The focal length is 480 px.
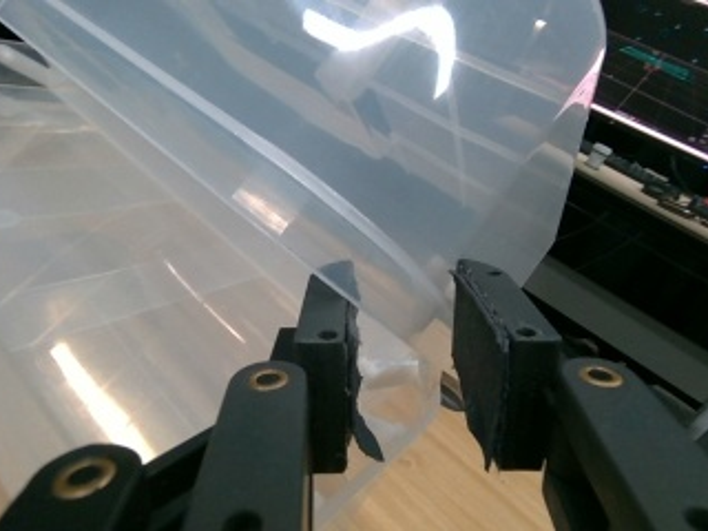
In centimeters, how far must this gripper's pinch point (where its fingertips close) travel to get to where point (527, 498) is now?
29.1

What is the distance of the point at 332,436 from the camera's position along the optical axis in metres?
0.080

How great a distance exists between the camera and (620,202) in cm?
95.9

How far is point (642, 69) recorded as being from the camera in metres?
1.344

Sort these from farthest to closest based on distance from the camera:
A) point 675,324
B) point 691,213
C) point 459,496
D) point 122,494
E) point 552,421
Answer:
point 675,324
point 691,213
point 459,496
point 552,421
point 122,494

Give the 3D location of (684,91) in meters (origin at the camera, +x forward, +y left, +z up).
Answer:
(1.299, -0.913, 0.480)

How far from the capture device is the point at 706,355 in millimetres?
1413

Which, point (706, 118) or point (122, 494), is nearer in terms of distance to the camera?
point (122, 494)

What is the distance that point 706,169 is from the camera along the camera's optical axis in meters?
1.332

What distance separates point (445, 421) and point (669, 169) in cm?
138.3

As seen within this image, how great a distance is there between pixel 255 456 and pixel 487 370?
4.3 cm

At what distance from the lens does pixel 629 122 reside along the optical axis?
1387mm

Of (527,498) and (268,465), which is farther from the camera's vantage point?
(527,498)

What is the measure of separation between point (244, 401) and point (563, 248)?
6.319 feet

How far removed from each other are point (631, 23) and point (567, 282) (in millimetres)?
786

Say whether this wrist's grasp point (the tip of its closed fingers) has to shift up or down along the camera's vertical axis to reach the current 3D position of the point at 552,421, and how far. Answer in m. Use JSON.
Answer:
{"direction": "down", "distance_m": 0.017}

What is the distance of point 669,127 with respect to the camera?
133.7 cm

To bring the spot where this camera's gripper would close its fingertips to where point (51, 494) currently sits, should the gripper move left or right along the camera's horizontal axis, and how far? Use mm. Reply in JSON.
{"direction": "left", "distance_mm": 44}

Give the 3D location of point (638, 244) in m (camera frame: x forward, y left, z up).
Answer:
(1.670, -1.005, 0.074)

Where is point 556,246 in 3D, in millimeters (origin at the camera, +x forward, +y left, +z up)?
(1819, -774, 72)

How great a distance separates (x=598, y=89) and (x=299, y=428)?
1.637 m

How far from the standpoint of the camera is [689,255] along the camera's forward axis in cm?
90.6

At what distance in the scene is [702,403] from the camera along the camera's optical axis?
142.5cm

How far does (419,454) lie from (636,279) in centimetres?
169.2

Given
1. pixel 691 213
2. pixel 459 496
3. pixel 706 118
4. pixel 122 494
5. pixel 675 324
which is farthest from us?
pixel 675 324

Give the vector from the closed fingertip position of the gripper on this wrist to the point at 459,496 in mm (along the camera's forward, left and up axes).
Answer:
(200, -58, -145)

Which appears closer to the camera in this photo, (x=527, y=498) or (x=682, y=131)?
(x=527, y=498)
